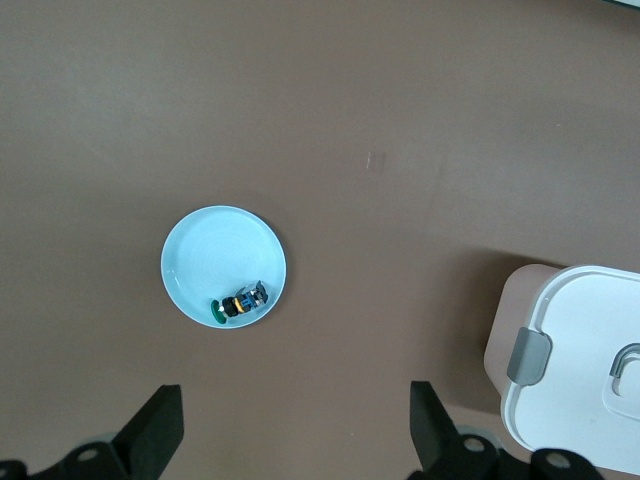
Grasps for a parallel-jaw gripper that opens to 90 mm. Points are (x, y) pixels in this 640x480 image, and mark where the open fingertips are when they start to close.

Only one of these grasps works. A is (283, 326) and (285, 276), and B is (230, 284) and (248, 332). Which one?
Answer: B

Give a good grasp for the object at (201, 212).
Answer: [[237, 283], [266, 320]]

